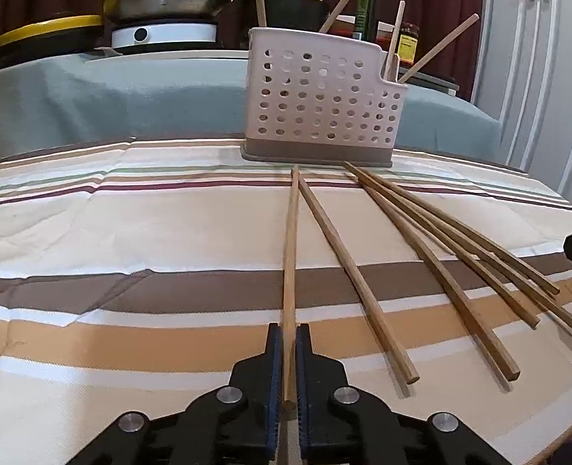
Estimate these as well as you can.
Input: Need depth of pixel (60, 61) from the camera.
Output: Approximately 16.9 in
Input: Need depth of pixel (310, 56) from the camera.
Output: Approximately 11.4 in
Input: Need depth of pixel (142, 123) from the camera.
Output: Approximately 19.5 in
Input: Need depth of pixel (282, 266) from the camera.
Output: Approximately 7.1 in
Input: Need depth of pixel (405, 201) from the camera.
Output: Approximately 10.8 in
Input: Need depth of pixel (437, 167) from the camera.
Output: Approximately 16.4 in
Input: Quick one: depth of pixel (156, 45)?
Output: Approximately 21.2 in
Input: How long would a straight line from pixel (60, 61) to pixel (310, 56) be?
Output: Approximately 20.0 in
